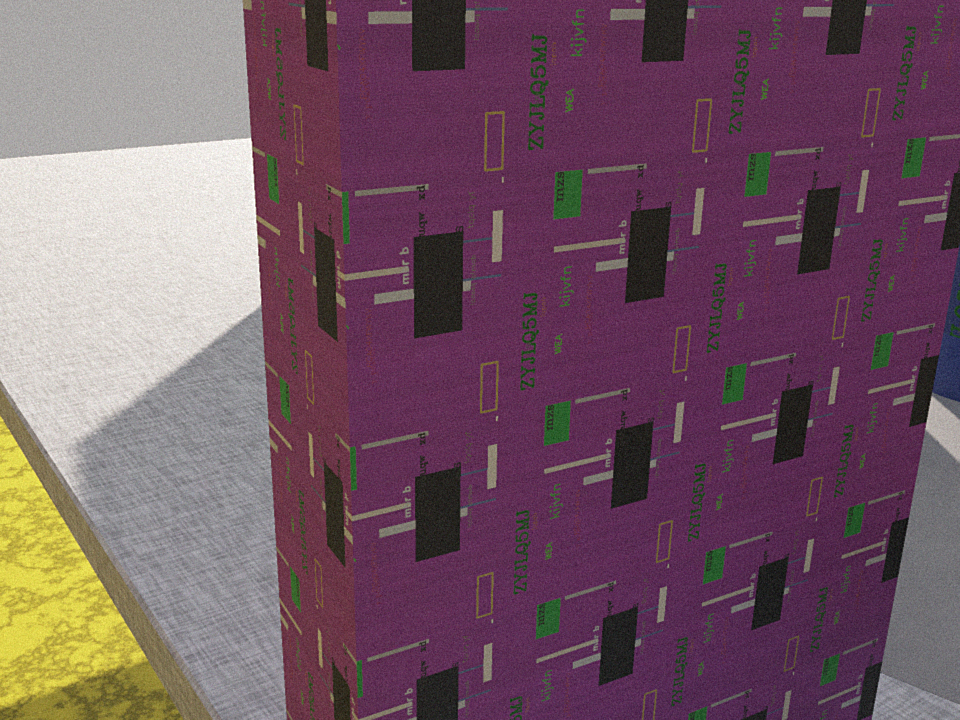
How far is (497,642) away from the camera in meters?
0.28

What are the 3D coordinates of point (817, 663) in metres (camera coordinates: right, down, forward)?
(0.112, 0.101, 0.349)

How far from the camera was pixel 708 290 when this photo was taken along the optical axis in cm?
27.1

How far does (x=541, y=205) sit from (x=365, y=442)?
66mm

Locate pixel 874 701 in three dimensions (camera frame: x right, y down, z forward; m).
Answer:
(0.140, 0.121, 0.374)

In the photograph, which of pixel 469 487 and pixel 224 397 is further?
pixel 224 397

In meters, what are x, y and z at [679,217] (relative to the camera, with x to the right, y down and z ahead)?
(0.049, -0.035, 0.259)

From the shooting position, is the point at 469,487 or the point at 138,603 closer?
the point at 469,487

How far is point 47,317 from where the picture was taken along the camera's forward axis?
30.47 inches

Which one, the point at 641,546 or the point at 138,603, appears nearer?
the point at 641,546

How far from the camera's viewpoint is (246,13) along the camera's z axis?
249 millimetres

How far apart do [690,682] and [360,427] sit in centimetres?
15.0

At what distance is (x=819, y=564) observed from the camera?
0.33 m

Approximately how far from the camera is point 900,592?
17.91 inches

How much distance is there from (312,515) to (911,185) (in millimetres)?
188

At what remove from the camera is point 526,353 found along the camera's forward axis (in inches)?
9.82

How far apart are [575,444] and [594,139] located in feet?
0.25

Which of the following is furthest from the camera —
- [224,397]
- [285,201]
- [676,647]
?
[224,397]

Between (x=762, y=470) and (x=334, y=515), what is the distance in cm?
12.8

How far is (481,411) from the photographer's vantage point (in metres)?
0.25

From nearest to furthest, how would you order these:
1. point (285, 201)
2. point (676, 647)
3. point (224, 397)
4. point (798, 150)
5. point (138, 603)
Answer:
point (285, 201) < point (798, 150) < point (676, 647) < point (138, 603) < point (224, 397)

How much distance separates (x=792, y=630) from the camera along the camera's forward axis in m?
0.34

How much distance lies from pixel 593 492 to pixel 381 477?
0.06 m
